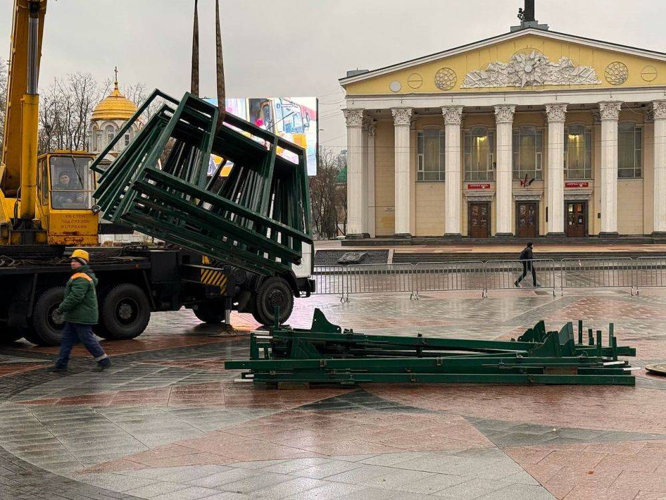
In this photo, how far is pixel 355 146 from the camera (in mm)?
61562

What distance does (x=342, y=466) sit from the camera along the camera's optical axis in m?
6.79

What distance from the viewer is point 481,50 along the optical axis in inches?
2379

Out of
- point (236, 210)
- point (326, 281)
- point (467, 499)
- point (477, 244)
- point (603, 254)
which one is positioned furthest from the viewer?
point (477, 244)

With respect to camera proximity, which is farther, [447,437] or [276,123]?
[276,123]

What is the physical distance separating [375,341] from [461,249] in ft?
143

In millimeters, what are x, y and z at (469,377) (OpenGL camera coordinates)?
(1568, -1469, -10031)

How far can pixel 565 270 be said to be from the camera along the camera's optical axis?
2977 centimetres

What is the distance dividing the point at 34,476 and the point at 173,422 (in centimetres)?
194

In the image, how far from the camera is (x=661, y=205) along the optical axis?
194 ft

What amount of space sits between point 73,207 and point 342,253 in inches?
1374

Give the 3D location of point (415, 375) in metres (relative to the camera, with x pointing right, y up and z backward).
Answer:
(0.95, -1.45, -10.08)

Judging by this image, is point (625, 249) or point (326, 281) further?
point (625, 249)

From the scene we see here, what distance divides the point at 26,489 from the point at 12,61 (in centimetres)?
1254

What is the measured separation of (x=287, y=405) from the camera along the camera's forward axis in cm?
917

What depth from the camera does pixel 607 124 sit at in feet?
194

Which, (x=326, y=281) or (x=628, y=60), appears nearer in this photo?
(x=326, y=281)

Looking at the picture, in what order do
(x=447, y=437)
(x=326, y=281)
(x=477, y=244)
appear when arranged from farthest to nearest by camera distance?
(x=477, y=244)
(x=326, y=281)
(x=447, y=437)

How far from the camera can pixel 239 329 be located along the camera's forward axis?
1728cm

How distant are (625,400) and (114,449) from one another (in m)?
5.35

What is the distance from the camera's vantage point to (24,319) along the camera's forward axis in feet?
47.7

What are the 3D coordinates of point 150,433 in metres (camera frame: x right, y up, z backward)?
(-1.68, -1.69, -8.02)

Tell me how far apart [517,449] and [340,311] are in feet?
48.0
